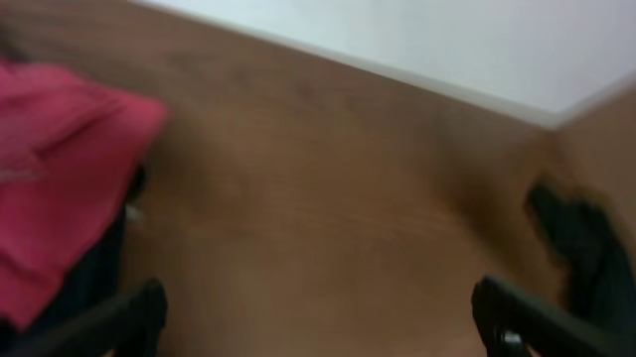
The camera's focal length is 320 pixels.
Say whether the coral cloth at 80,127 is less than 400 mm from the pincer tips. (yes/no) Yes.
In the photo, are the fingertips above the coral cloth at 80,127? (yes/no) No.
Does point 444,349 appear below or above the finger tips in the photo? Below.
